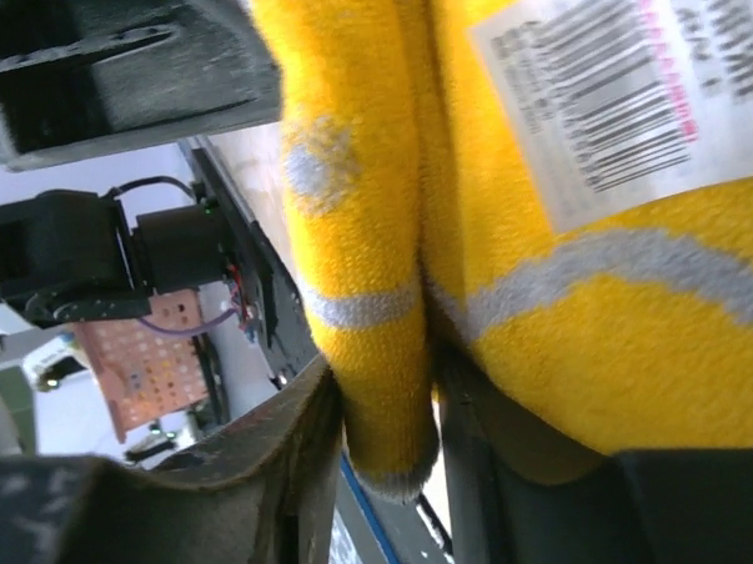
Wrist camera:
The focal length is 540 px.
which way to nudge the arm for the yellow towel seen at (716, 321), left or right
Right

